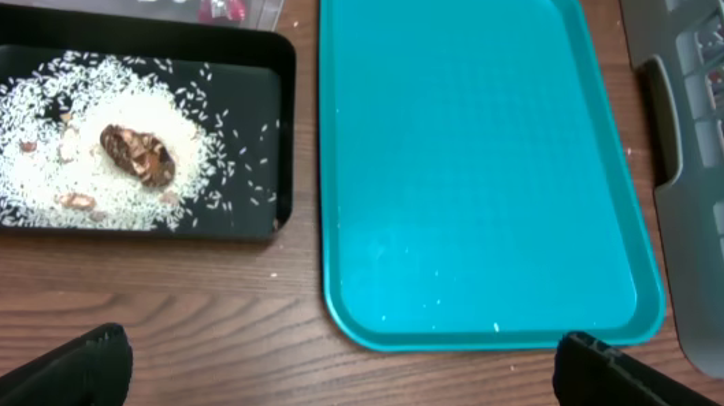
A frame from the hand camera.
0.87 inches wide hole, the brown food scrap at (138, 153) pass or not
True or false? false
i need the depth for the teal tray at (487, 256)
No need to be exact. approx. 15 inches
